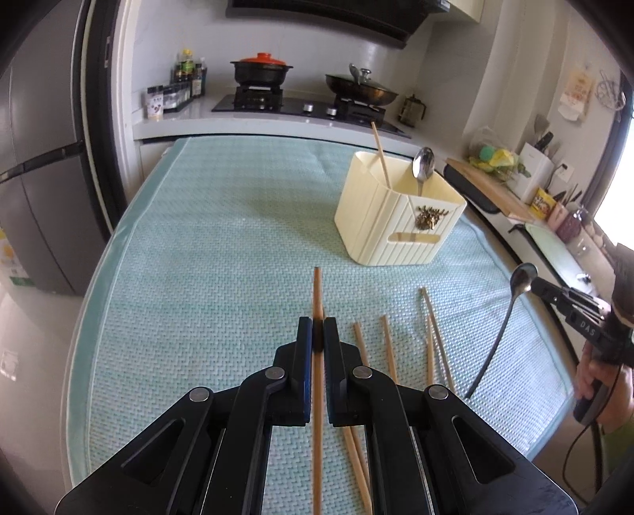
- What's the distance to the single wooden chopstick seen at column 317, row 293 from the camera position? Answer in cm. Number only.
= 14.2
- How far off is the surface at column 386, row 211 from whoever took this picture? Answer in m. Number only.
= 0.283
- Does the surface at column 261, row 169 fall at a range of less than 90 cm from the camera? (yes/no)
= yes
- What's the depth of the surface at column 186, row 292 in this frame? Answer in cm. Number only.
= 25.9
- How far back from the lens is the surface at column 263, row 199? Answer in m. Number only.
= 0.422
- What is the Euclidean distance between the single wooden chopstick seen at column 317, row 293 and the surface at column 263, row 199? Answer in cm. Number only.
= 32.4
